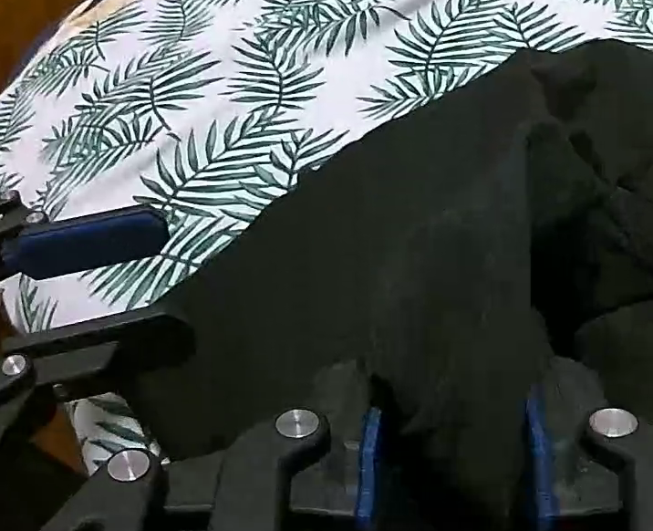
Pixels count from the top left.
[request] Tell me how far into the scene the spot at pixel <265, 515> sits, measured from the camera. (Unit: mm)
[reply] 69 mm
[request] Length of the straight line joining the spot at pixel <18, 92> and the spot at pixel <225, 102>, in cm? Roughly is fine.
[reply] 25 cm
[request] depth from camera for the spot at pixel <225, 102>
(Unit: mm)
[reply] 363 mm
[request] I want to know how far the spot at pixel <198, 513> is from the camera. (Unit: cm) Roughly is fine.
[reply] 8 cm
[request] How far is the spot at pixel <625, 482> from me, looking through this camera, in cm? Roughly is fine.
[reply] 7 cm
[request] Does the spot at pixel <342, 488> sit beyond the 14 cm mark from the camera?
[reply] no
